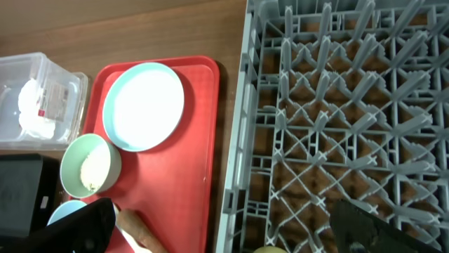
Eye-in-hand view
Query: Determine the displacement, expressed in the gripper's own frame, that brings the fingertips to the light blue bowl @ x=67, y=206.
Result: 28.2 centimetres to the left / 23.1 centimetres down / 23.8 centimetres forward
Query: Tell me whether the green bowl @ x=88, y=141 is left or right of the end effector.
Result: left
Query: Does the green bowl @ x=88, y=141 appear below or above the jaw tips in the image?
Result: above
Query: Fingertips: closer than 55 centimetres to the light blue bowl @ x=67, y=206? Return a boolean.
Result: true
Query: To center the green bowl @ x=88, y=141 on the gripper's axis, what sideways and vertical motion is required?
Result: 26.7 centimetres to the left / 14.2 centimetres down
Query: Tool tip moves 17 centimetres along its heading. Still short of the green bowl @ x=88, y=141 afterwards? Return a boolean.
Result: true
